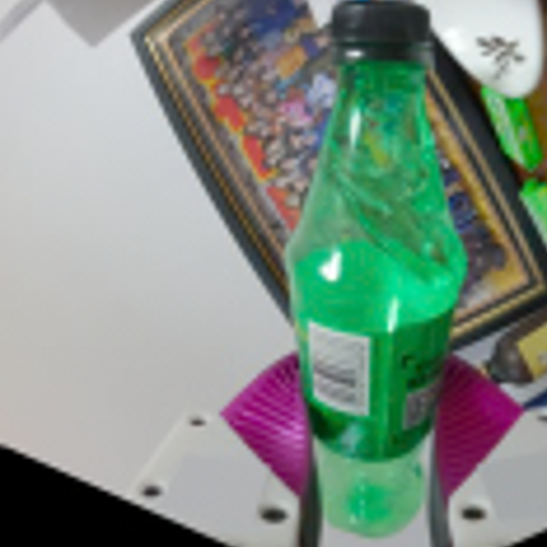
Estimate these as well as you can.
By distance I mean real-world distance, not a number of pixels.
distance from the point at <147, 409> to the point at <535, 296>: 722 mm.
foreground pick, the point at <184, 30> vs the point at <170, 423>: The point at <184, 30>.
more distant: the point at <245, 156> or the point at <301, 72>: The point at <245, 156>.
the point at <184, 30> / the point at <301, 72> distance: 192 mm.
